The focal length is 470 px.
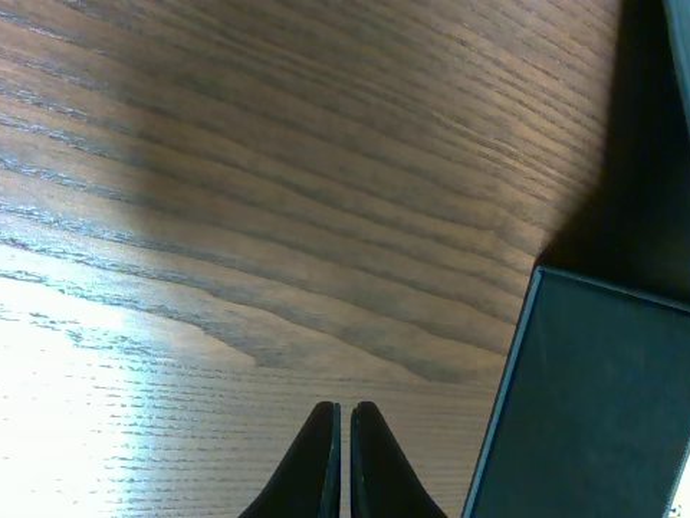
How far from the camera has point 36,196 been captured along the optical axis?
0.442ft

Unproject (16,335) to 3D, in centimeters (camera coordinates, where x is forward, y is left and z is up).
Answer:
(14.0, 10.0, -2.3)

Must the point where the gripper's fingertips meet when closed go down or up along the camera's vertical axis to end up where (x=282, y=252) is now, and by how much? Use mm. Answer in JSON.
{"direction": "up", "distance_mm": 36}

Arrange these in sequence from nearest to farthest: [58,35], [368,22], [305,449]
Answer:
[305,449] → [58,35] → [368,22]

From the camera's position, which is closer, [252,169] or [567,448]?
[252,169]

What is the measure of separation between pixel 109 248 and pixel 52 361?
40 millimetres

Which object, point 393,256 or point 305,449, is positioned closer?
point 305,449

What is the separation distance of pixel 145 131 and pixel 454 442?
18.8 cm

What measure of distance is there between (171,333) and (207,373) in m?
0.02

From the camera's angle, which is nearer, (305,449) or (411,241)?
(305,449)

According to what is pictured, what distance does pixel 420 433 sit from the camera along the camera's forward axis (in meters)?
0.21

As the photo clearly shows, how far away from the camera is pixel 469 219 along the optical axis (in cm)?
19.7

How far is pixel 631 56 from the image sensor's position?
21.5 centimetres

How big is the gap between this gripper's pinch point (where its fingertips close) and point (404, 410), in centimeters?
11.9

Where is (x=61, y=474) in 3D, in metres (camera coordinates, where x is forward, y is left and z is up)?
(0.154, 0.095, -0.072)

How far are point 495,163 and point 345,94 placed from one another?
0.07 m

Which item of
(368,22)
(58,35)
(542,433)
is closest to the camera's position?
(58,35)

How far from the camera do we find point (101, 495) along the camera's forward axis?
0.16 meters

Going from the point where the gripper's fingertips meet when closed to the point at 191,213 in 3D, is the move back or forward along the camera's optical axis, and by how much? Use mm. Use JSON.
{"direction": "forward", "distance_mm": 58}

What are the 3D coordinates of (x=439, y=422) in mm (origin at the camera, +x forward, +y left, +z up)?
(215, -44, -75)

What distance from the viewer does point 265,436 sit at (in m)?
0.18

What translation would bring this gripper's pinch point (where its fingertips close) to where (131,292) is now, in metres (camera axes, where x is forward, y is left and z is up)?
(0.056, 0.068, 0.023)

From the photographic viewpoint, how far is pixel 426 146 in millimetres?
182

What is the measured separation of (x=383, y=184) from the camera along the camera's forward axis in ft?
0.58

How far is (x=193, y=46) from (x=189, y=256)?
0.07m

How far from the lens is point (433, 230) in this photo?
0.629ft

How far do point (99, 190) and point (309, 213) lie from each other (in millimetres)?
68
